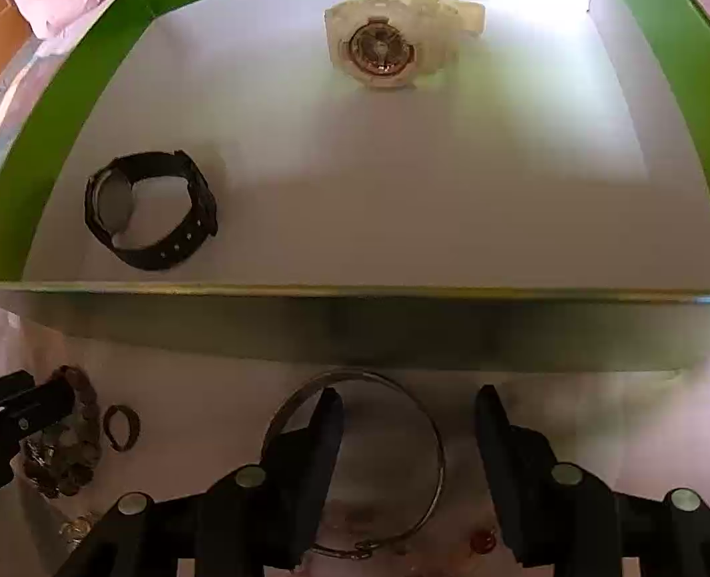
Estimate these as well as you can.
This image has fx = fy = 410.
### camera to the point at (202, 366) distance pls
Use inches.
Its depth is about 6 inches.

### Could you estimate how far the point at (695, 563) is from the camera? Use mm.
The depth is 39 millimetres.

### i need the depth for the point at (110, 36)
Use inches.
7 inches from the camera.

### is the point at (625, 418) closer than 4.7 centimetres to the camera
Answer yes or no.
no

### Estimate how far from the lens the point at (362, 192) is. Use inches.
The depth is 6 inches.

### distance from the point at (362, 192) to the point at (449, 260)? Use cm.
Estimated: 5 centimetres.

